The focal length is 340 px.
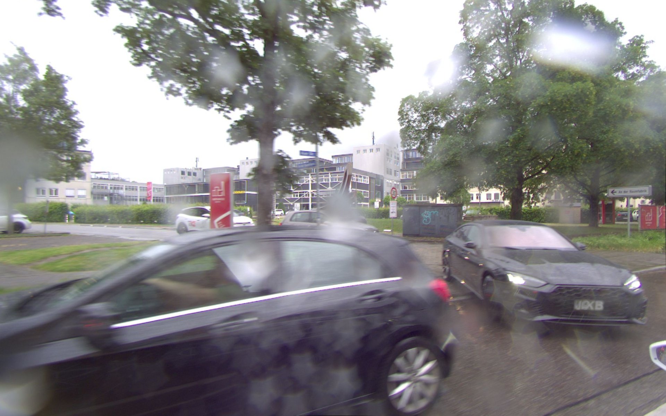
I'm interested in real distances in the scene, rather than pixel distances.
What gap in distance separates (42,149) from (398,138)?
67.1 feet

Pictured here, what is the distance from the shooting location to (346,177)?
94.6ft

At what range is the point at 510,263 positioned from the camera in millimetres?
4735

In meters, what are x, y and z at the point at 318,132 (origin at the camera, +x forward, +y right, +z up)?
(8.06, -0.41, 1.76)

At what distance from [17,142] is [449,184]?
22.3 m

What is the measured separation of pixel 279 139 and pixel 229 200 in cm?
561

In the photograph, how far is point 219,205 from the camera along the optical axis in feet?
38.7

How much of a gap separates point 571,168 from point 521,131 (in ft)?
10.1

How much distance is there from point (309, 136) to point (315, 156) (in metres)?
2.87

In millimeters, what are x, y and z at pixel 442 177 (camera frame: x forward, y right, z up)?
(17866, 5588, 1669)

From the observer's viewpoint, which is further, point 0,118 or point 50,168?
point 50,168

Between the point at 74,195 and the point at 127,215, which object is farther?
the point at 74,195

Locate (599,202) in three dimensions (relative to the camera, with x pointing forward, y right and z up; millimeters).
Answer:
(15368, 11877, 358)

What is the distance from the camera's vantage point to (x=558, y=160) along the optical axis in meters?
14.8

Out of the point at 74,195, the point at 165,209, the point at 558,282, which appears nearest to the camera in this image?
the point at 558,282

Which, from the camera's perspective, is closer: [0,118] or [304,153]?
[304,153]

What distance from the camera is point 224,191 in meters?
11.8

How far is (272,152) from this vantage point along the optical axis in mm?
7069

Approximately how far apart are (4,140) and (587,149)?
26.3m

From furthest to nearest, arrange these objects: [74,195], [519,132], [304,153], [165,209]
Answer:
1. [74,195]
2. [165,209]
3. [519,132]
4. [304,153]

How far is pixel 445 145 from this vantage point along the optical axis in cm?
1740

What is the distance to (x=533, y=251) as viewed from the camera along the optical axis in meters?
4.62

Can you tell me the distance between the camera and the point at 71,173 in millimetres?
19227
